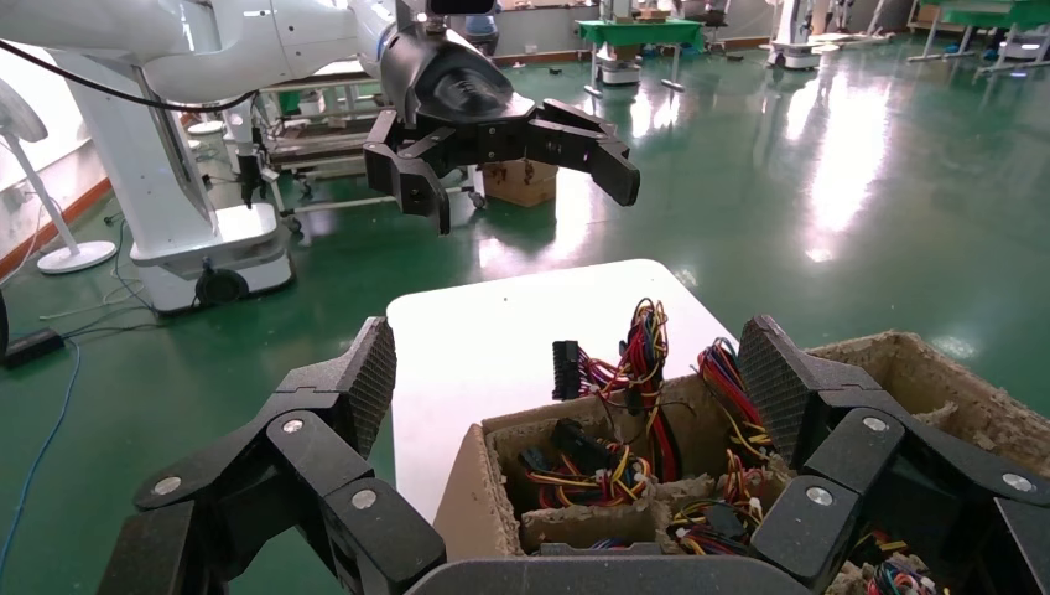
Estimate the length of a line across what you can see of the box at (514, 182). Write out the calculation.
Actual size ≈ 44.1 cm
Edge pixels: (484, 182), (555, 182)
Size in pixels = 555 − 484 = 71 px
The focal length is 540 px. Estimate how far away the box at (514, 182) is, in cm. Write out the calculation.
Distance from the camera = focal length × actual size ÷ size in pixels = 540 × 44.1 ÷ 71 = 335.4 cm
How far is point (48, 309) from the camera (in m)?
2.208
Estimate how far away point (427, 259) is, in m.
2.483
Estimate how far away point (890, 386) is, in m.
0.482
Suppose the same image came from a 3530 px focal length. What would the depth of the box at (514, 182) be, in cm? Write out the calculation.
Distance from the camera = focal length × actual size ÷ size in pixels = 3530 × 44.1 ÷ 71 = 2192.6 cm
